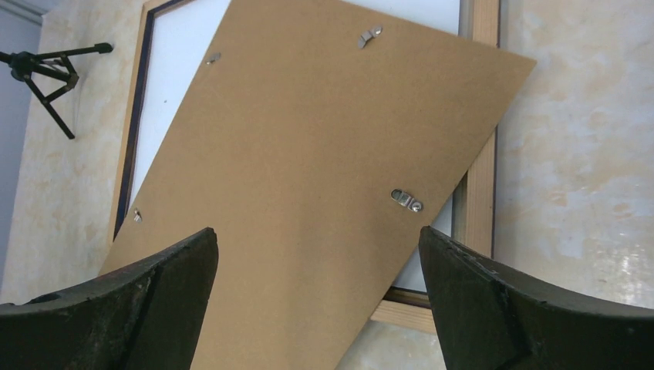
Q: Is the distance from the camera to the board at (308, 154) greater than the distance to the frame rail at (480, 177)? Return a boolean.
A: true
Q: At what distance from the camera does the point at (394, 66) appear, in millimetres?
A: I'd estimate 240 mm.
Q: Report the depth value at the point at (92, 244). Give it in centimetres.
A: Maybe 47 cm.
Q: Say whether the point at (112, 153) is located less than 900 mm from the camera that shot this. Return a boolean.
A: true
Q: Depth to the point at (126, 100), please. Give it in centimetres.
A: Maybe 48 cm.
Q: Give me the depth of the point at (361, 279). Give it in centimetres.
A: About 23 cm.
